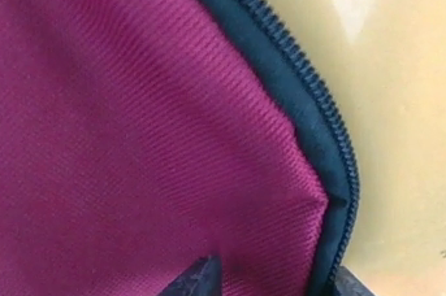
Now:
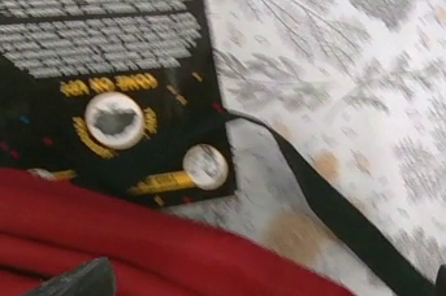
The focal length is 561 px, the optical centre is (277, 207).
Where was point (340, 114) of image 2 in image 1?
out of view
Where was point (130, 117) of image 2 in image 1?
out of view
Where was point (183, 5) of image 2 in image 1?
out of view
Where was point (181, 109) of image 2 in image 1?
out of view
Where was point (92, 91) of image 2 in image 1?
out of view
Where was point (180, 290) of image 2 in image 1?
out of view
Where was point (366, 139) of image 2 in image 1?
out of view
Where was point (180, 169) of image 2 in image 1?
out of view
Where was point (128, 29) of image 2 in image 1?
out of view
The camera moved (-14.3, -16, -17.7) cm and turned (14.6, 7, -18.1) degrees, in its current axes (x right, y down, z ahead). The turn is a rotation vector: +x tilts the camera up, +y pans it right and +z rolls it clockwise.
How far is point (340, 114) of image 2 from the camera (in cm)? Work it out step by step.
In image 1: out of view, so can't triangulate
Estimated depth ≈ 38.4 cm
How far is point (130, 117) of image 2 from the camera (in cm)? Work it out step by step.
In image 1: out of view, so can't triangulate
Estimated depth ≈ 31.3 cm
